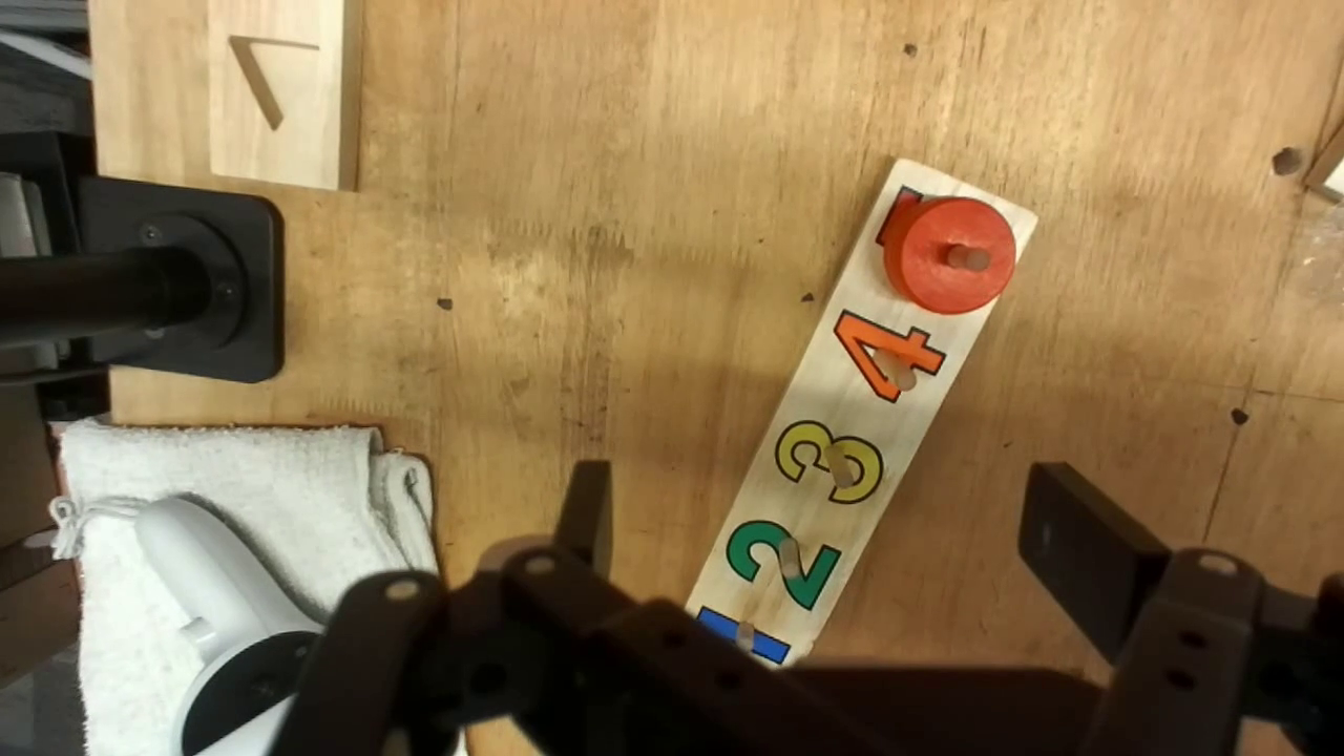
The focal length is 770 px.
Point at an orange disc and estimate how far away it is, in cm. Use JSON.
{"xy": [945, 224], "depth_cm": 24.6}
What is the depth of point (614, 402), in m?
0.309
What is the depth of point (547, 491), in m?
0.321
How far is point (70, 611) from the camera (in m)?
0.752
